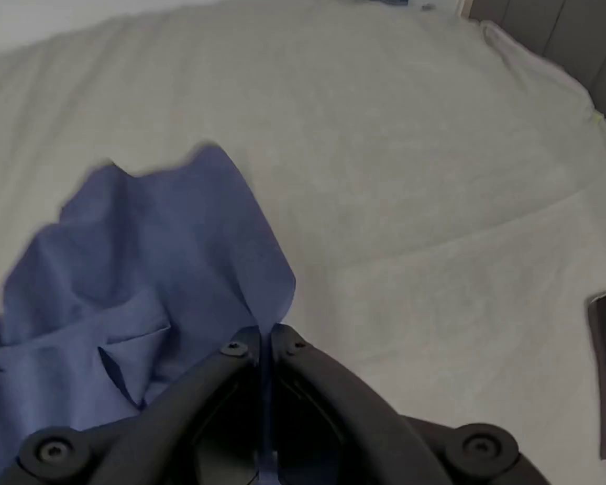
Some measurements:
For this image, determine the depth of point <112, 240>.
a: 0.099 m
b: 0.166 m
b
For this image, determine the depth of point <368, 358>.
a: 0.751 m
b: 0.164 m
c: 0.272 m
d: 0.452 m
b
For this image, determine the depth of point <66, 141>.
a: 0.223 m
b: 0.354 m
a
For this image, determine the depth of point <297, 35>.
a: 0.386 m
b: 0.211 m
c: 0.063 m
d: 0.115 m
a
